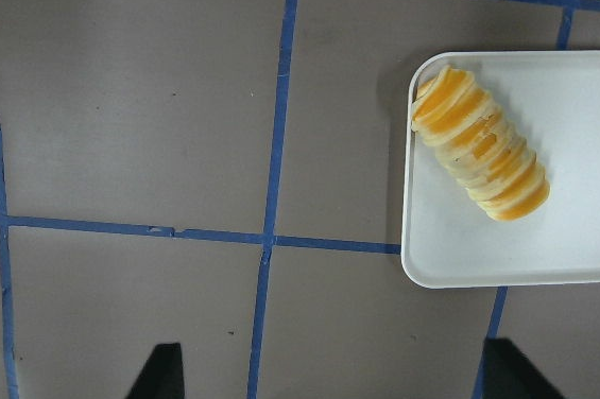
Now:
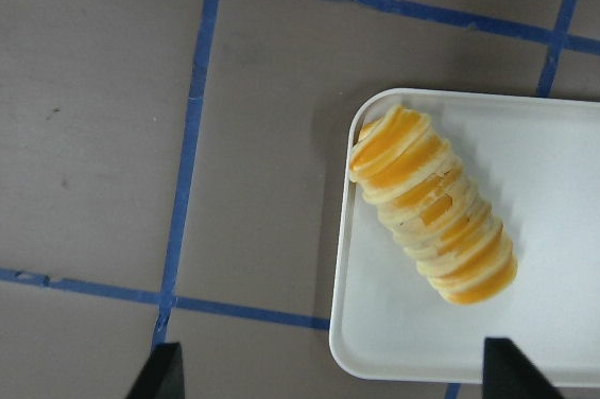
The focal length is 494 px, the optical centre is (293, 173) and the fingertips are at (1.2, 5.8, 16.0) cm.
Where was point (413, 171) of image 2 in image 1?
[464, 117]
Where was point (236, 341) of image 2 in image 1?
[325, 268]
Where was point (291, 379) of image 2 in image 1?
[370, 295]
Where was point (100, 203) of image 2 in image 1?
[212, 165]
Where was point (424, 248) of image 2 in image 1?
[475, 178]
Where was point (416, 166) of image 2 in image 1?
[466, 112]
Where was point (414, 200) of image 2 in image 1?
[467, 139]
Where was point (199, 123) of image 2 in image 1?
[287, 95]
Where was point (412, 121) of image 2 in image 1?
[460, 78]
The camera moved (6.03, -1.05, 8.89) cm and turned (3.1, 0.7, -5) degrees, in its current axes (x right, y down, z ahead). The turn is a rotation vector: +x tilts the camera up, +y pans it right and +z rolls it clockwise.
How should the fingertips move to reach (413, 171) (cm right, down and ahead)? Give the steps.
Same point in image 1: (464, 117)
Lens distortion: small
With the camera's turn undone = (464, 117) rotated by (-3.1, -0.7, 5) degrees = (460, 159)
Disparity in x = 460 - 413 = 47 px
Pixels from centre = 460 - 293 = 167 px
Depth = (focal length * move right - pixels from centre * move ahead) / disparity = (494 * 6.03 - 167 * 8.89) / 47 = (2978.82 - 1484.63) / 47 = 1494.19 / 47 = 31.8 cm
Right of the camera = (x - centre x) * depth / focal length = (413 - 293) * 31.8 / 494 = 7.7 cm
Down from the camera = (y - centre y) * depth / focal length = (171 - 173) * 31.8 / 494 = -0.1 cm
From the fingertips = (right, down, depth) - fingertips = (7.7, -0.1, 31.8) - (1.2, 5.8, 16.0) = (6.5, -5.9, 15.8) cm
Would closing now pinch that exact spot? no
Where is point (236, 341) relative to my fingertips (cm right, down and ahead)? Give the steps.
Same point in image 1: (325, 268)
Lens distortion: small
With the camera's turn undone = (325, 268) rotated by (-3.1, -0.7, 5) degrees = (310, 298)
Disparity in x = 310 - 236 = 74 px
Pixels from centre = 310 - 293 = 17 px
Depth = (focal length * move right - pixels from centre * move ahead) / disparity = (494 * 6.03 - 17 * 8.89) / 74 = (2978.82 - 151.13) / 74 = 2827.69 / 74 = 38.2 cm
Right of the camera = (x - centre x) * depth / focal length = (236 - 293) * 38.2 / 494 = -4.4 cm
Down from the camera = (y - centre y) * depth / focal length = (341 - 173) * 38.2 / 494 = 13.0 cm
From the fingertips = (right, down, depth) - fingertips = (-4.4, 13.0, 38.2) - (1.2, 5.8, 16.0) = (-5.6, 7.2, 22.2) cm
Would closing now pinch that exact spot? no
